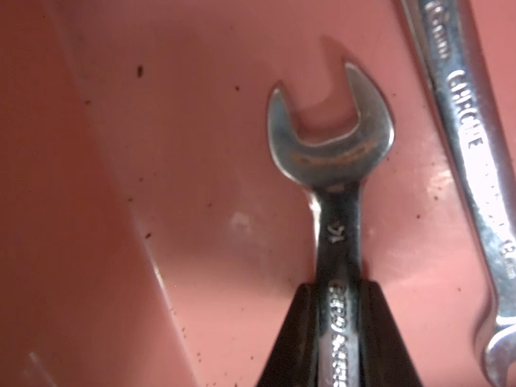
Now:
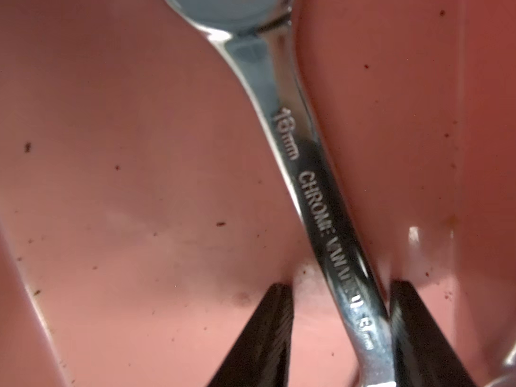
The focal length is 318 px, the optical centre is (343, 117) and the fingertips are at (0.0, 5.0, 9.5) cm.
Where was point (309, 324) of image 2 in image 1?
[436, 257]
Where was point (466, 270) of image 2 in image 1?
out of view
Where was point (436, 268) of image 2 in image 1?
out of view
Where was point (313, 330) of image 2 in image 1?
[440, 263]
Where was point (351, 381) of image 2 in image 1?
[479, 316]
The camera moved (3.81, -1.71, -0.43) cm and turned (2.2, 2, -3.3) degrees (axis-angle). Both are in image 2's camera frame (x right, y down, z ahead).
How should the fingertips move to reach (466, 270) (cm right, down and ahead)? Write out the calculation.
Same point in image 1: out of view, so can't triangulate
Estimated depth ~ 9.4 cm
Right of the camera ~ 3.6 cm
Down from the camera ~ 4.2 cm
From the fingertips = (right, down, depth) - fingertips = (3.6, 4.2, 9.4) - (0.0, 5.0, 9.5) = (3.6, -0.8, -0.1) cm
Between the fingers? maybe
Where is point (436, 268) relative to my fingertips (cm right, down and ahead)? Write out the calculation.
Same point in image 1: out of view, so can't triangulate
Estimated depth ~ 9.5 cm
Right of the camera ~ 2.8 cm
Down from the camera ~ 4.2 cm
From the fingertips = (right, down, depth) - fingertips = (2.8, 4.2, 9.5) - (0.0, 5.0, 9.5) = (2.8, -0.8, 0.0) cm
Between the fingers? maybe
